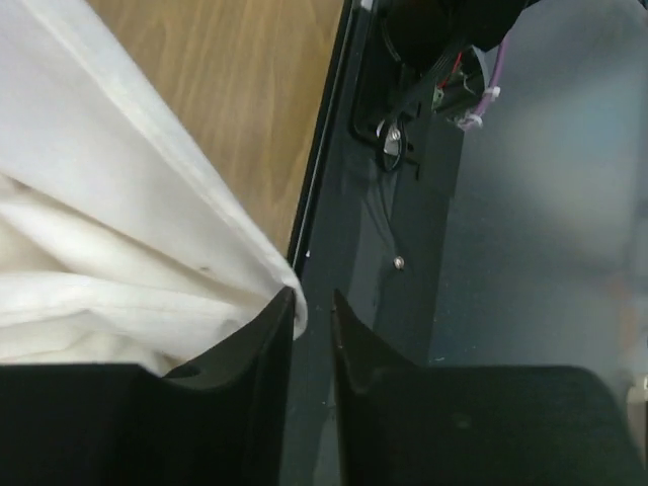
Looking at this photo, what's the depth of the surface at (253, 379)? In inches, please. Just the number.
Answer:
2.8
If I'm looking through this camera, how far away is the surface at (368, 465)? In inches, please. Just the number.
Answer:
1.4
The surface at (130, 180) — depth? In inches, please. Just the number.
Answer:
7.2
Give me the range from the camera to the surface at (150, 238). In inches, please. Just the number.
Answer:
7.4
